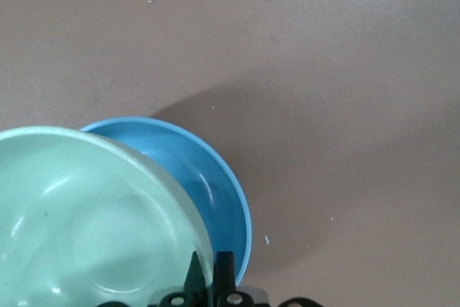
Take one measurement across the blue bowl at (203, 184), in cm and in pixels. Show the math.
Real size ≈ 10.8 cm
Edge pixels: (125, 117), (250, 242)
Size in the image = √((250 − 125)² + (242 − 117)²) = 177 px
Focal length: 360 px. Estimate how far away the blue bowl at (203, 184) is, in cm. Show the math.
Distance = focal length × real size ÷ size in the image = 360 × 10.8 ÷ 177 = 22.0 cm
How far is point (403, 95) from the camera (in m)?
0.237
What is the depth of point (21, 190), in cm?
17.1
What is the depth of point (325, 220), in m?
0.252
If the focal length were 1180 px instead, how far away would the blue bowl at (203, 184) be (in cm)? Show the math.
Distance = focal length × real size ÷ size in the image = 1180 × 10.8 ÷ 177 = 72.0 cm
